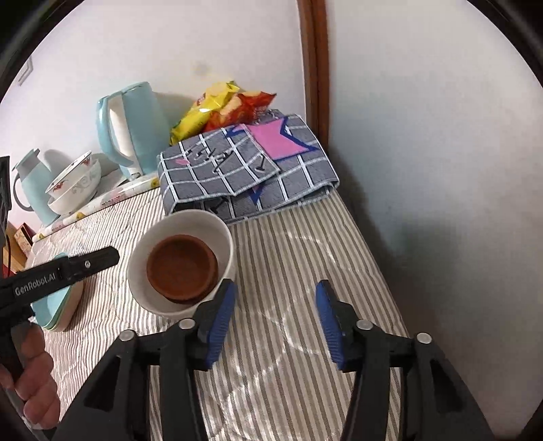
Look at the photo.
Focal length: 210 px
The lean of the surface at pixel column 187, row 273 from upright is 76 deg.
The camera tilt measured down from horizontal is 49 deg.
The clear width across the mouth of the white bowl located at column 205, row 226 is 111mm.
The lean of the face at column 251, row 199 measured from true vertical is 66 deg.
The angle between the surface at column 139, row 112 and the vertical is 10 deg.
